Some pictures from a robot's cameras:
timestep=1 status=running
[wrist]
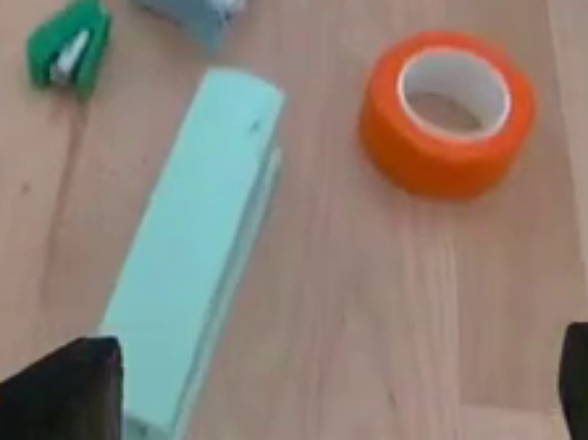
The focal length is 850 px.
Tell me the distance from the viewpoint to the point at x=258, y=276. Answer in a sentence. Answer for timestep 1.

The point at x=258, y=276 sits about 291 mm away.

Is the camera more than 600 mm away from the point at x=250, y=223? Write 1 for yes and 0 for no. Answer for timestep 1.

0

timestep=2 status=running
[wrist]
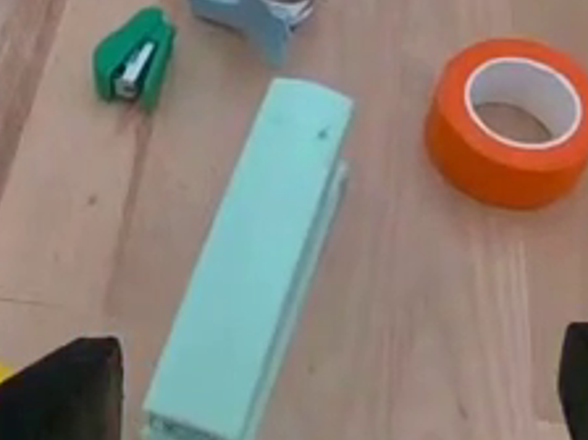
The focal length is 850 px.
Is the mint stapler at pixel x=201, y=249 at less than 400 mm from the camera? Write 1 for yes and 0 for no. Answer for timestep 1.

1

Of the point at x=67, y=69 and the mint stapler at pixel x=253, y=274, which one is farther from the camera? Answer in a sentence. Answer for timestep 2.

The point at x=67, y=69 is farther.

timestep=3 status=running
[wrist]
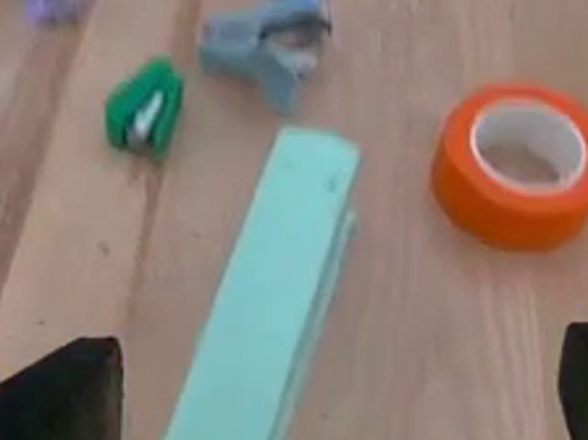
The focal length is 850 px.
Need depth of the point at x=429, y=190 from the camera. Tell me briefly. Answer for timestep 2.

Somewhere near 315 mm.

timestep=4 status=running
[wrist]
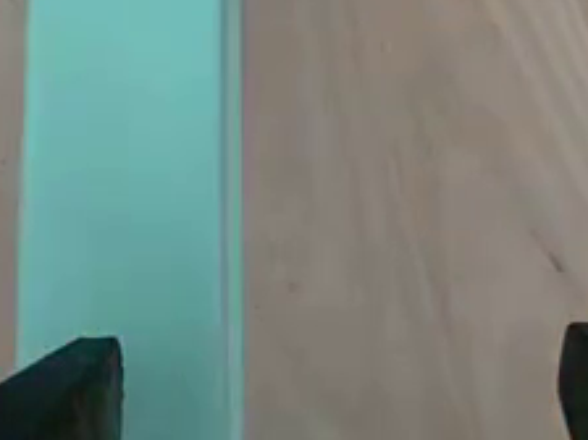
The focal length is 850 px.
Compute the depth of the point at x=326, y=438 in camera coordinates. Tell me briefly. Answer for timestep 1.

265 mm, roughly.

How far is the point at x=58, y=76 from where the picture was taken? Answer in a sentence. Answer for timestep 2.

It's 328 mm away.

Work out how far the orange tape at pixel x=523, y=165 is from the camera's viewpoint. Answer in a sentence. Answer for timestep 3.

It's about 336 mm away.

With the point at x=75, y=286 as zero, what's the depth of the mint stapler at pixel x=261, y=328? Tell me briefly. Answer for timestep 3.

Roughly -54 mm.

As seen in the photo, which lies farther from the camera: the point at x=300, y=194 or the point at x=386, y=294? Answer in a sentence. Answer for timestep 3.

I'd go with the point at x=386, y=294.

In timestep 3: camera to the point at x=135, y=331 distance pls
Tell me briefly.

Depth: 288 mm.

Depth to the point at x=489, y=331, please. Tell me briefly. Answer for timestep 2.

Roughly 286 mm from the viewpoint.

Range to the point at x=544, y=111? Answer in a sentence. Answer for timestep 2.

Its depth is about 331 mm.

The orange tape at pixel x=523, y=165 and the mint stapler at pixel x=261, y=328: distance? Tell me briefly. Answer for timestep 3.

Around 147 mm, point to point.

